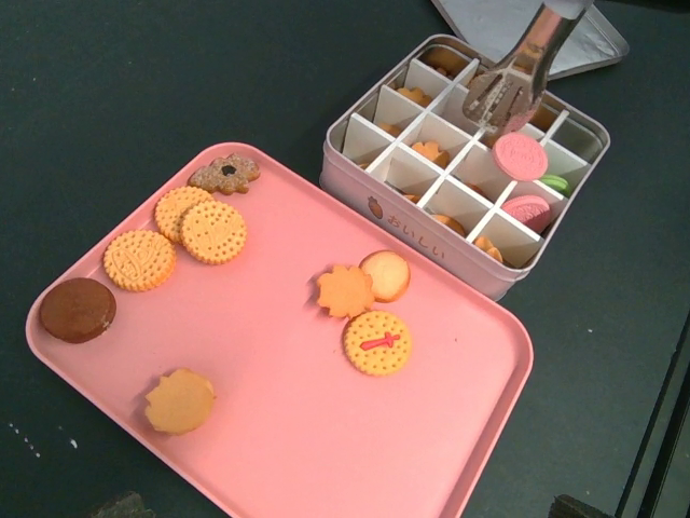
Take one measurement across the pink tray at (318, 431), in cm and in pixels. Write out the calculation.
True size ≈ 30.6 cm
Opposite edges: (101, 240), (476, 483)
Size in pixels = √((476 - 101)² + (483 - 240)²) = 447 px
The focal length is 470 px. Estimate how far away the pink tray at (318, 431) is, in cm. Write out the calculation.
Depth = focal length × true size / size in pixels = 470 × 30.6 / 447 = 32.2 cm
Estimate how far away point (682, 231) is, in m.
0.42
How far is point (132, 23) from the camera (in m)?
0.46
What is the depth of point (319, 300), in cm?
33.5
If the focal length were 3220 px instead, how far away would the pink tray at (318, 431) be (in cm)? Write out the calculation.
Depth = focal length × true size / size in pixels = 3220 × 30.6 / 447 = 220.4 cm
